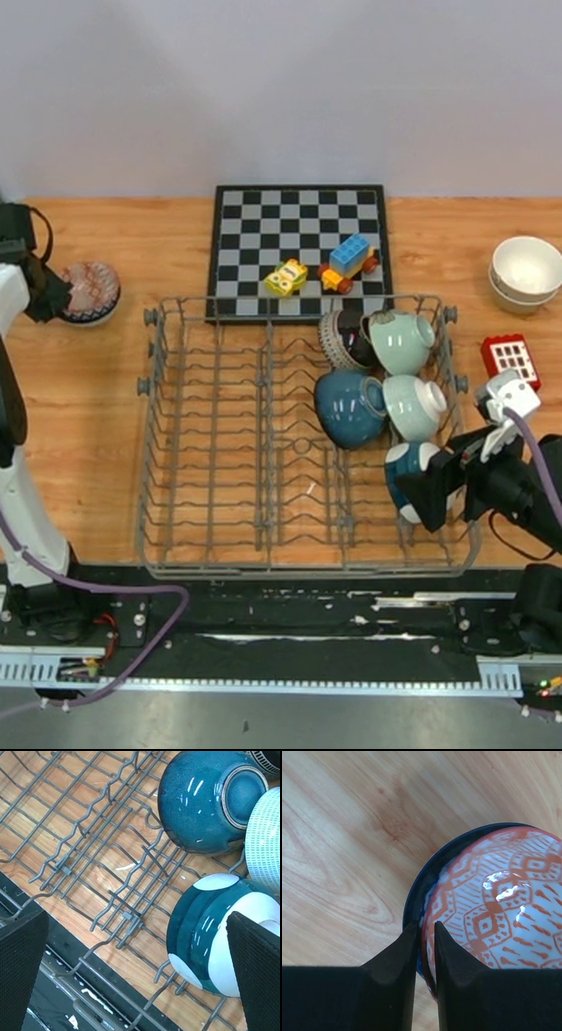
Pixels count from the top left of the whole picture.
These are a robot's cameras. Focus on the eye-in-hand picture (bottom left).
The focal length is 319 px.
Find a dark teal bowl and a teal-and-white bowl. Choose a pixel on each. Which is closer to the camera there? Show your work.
Dark teal bowl: at (201, 796), depth ≈ 29.8 cm
Teal-and-white bowl: at (211, 929), depth ≈ 25.5 cm
Comparison: 25.5 < 29.8
Answer: teal-and-white bowl
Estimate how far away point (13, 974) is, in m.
0.112
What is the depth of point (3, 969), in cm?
10.5
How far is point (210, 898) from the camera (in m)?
0.265
